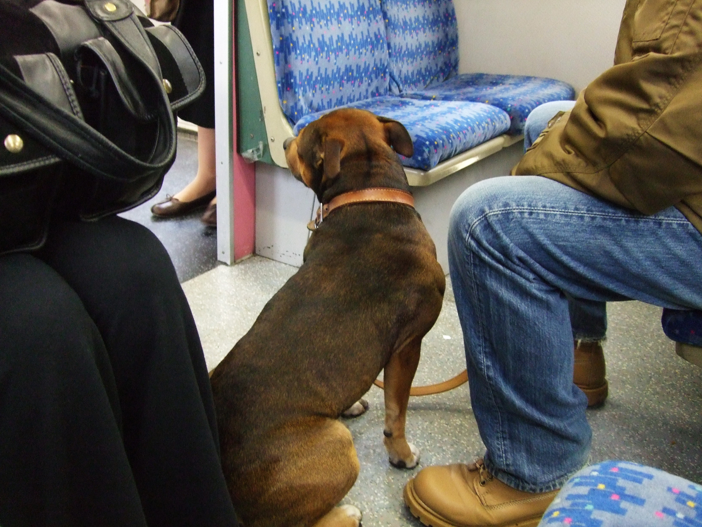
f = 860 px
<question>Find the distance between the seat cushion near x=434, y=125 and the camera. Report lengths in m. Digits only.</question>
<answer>1.702</answer>
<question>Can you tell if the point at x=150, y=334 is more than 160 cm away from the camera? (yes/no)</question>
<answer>no</answer>
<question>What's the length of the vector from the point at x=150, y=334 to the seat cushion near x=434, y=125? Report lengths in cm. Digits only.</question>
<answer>92.4</answer>
